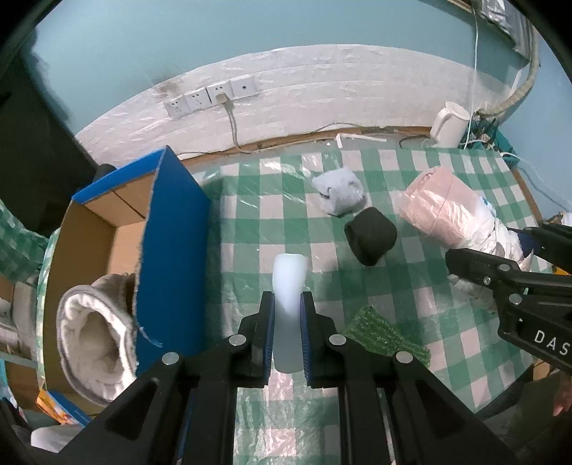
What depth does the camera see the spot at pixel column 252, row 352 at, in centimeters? 7.4
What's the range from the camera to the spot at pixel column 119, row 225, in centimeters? 31.2
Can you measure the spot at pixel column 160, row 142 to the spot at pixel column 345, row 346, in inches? 38.9
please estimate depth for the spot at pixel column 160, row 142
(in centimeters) 75.6
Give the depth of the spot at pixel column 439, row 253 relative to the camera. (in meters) 0.245
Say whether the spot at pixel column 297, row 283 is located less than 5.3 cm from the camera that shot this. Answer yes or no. no
